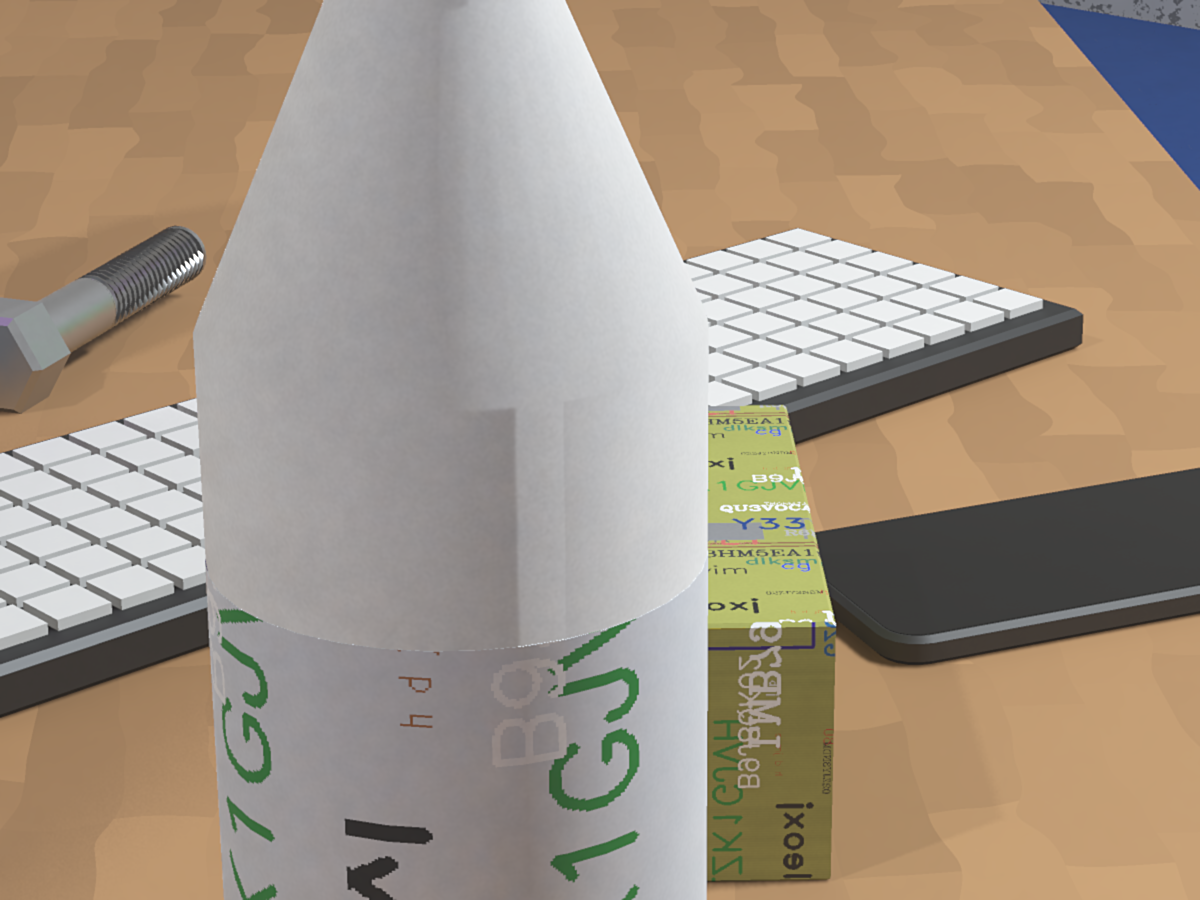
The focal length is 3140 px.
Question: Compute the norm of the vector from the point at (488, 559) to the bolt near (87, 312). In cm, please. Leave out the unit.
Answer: 59.1

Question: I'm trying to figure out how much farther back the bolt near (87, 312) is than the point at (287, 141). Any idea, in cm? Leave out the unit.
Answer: 56.3

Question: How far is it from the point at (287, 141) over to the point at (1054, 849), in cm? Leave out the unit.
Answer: 32.6

